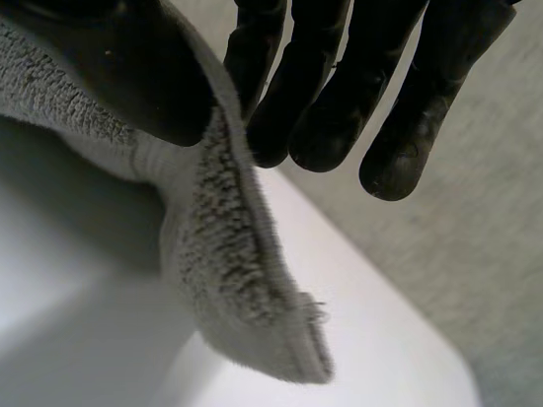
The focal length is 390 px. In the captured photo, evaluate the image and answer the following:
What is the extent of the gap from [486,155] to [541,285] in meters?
0.214

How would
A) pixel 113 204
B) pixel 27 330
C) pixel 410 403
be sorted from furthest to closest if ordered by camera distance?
pixel 410 403
pixel 113 204
pixel 27 330

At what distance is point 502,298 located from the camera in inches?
23.79

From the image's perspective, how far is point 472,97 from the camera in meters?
0.558

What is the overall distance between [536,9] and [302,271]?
0.463 m

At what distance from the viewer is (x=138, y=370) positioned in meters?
0.234

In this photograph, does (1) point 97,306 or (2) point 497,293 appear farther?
(2) point 497,293

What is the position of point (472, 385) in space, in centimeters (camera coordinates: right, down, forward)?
(30.4, 27.7, 58.8)

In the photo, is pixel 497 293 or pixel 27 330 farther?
pixel 497 293

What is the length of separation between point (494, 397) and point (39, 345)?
0.703 m

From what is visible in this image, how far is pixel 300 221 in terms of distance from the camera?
590mm

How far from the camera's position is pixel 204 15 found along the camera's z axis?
26.14 inches

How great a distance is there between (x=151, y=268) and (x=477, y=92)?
50.8 centimetres

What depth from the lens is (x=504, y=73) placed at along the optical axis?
53.9 cm

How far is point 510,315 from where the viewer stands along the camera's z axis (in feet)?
1.987

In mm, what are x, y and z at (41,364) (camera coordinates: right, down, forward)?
(-119, 83, 199)

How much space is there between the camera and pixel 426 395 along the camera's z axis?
1.511 ft

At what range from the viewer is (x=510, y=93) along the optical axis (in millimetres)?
541

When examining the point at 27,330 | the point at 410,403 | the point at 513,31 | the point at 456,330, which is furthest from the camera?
the point at 456,330

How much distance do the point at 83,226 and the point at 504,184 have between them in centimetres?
56.0

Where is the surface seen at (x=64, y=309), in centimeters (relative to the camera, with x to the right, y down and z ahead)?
(-12.3, 6.3, 22.9)

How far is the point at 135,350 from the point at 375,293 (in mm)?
421

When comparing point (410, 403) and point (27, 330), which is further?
point (410, 403)
